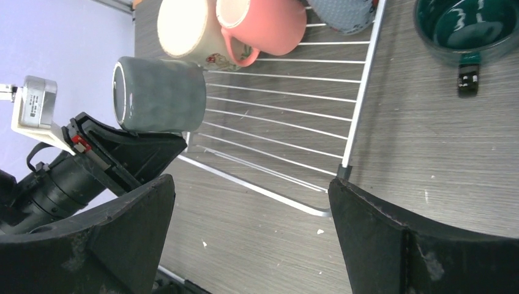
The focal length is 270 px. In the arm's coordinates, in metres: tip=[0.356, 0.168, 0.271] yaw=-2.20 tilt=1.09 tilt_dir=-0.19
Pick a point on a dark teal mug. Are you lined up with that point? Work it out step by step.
Dark teal mug: pixel (467, 29)
Spot straight below the gripper: (376, 172)
Error right in the image: about 0.102 m
Error up in the image: about 0.157 m
Image right, in the arm's axes = (cos(yaw), sin(yaw)) = (cos(-2.20), sin(-2.20)) = (-0.589, -0.808)
Image up, in the arm's axes = (-sin(yaw), cos(yaw)) = (0.808, -0.589)
Move = error right * image right + error up * image up = 0.102 * (-0.589, -0.808) + 0.157 * (0.808, -0.589) = (0.067, -0.175) m
Goal = tip + move = (0.356, 0.168) + (0.067, -0.175) = (0.423, -0.007) m
Length of the move = sqrt(0.067^2 + (-0.175)^2) = 0.187 m
Lined up (within 0.02 m)? 0.187 >= 0.02, so no
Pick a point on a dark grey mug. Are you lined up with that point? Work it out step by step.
Dark grey mug: pixel (159, 86)
Spot straight below the gripper: (376, 172)
Error right in the image: about -0.168 m
Error up in the image: about 0.098 m
Image right, in the arm's axes = (cos(yaw), sin(yaw)) = (cos(-2.20), sin(-2.20)) = (-0.589, -0.808)
Image up, in the arm's axes = (-sin(yaw), cos(yaw)) = (0.808, -0.589)
Move = error right * image right + error up * image up = -0.168 * (-0.589, -0.808) + 0.098 * (0.808, -0.589) = (0.178, 0.078) m
Goal = tip + move = (0.356, 0.168) + (0.178, 0.078) = (0.534, 0.246) m
Length of the move = sqrt(0.178^2 + 0.078^2) = 0.194 m
Lined up (within 0.02 m)? 0.194 >= 0.02, so no
